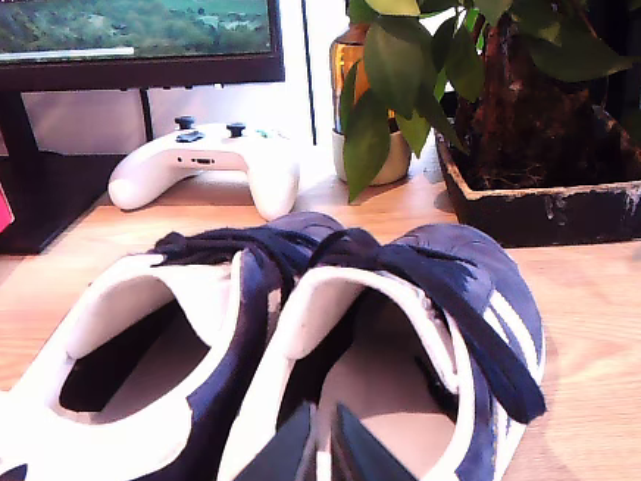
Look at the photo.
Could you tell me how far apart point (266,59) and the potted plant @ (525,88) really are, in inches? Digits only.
7.0
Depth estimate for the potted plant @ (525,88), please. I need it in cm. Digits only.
46.5
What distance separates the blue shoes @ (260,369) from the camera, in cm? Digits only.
23.2
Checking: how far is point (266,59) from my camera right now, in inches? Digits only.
16.8
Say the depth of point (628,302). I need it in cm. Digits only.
37.6
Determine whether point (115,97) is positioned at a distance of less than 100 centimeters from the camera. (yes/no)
yes
